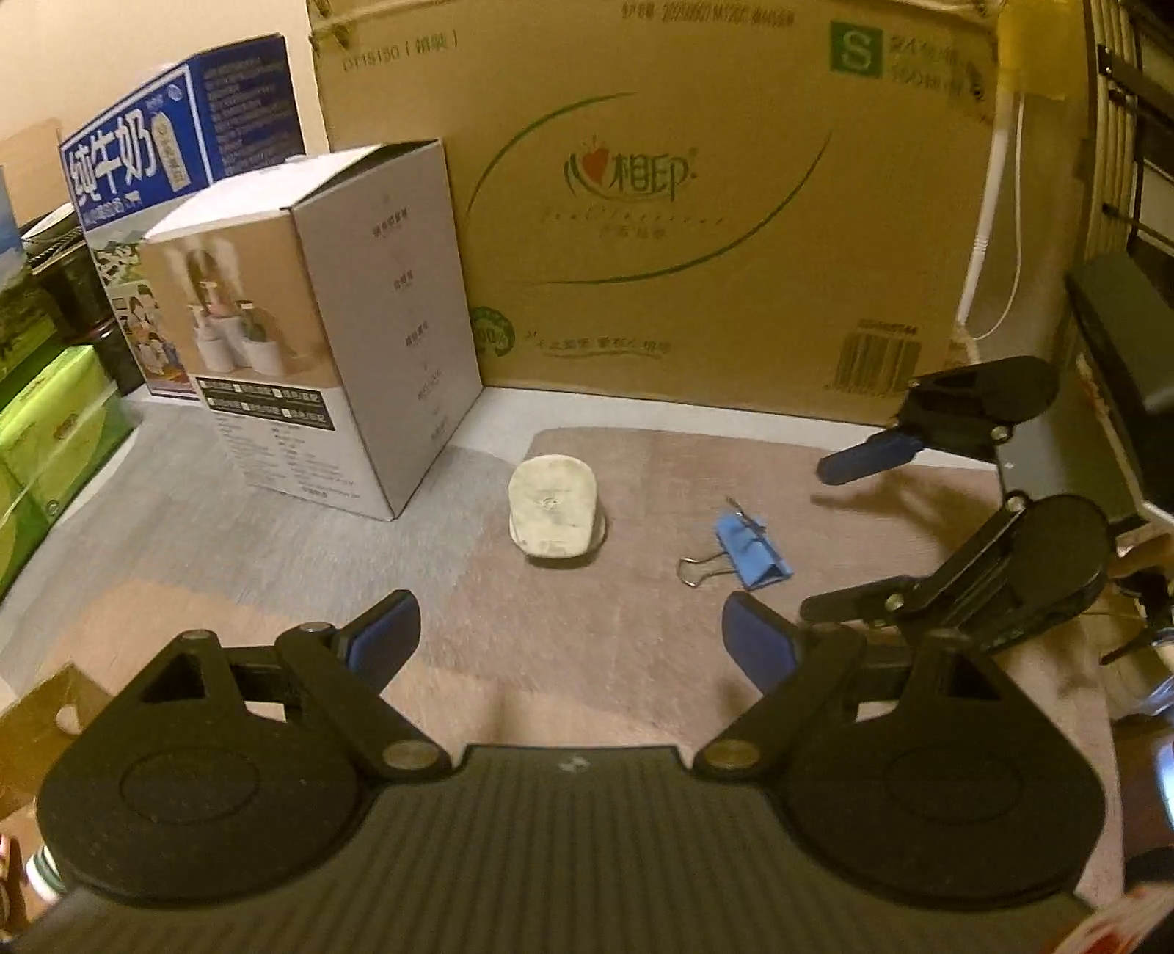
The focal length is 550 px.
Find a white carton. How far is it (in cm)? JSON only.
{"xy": [323, 323], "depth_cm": 21.3}
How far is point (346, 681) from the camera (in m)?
0.076
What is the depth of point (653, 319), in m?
0.322
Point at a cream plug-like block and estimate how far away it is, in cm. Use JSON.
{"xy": [554, 506], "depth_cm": 26.0}
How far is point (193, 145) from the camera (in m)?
0.236
